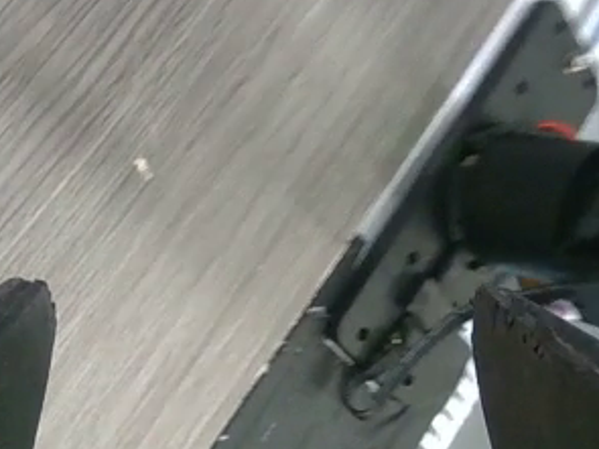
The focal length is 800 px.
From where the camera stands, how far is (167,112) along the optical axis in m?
0.273

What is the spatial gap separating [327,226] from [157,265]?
0.079 m

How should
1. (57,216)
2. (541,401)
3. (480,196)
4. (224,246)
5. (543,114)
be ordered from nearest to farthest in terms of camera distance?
(541,401) → (57,216) → (224,246) → (480,196) → (543,114)

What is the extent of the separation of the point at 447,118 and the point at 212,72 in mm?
127

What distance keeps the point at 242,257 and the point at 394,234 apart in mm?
74

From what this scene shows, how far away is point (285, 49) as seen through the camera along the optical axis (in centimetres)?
29.9

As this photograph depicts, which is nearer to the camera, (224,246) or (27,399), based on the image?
(27,399)

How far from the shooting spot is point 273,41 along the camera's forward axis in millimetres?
295

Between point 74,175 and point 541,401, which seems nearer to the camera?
point 541,401

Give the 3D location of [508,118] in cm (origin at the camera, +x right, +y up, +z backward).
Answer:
(9.8, 5.0, -37.6)

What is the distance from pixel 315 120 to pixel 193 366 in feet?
0.347

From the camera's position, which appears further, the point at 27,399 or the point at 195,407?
the point at 195,407

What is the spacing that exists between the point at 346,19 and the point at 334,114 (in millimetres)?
38

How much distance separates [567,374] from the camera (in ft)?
0.343

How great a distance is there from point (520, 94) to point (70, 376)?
0.241 m

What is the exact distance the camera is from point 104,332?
0.894 feet

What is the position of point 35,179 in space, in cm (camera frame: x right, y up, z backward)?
(-8.3, 1.4, -24.7)

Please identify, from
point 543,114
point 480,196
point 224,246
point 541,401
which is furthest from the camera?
point 543,114

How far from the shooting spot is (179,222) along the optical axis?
28.4 cm

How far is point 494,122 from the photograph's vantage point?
1.211 feet

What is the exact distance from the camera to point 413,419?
37.9 cm

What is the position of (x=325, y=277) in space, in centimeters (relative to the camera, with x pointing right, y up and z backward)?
(1.1, -2.2, -33.2)

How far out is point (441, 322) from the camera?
0.355 meters
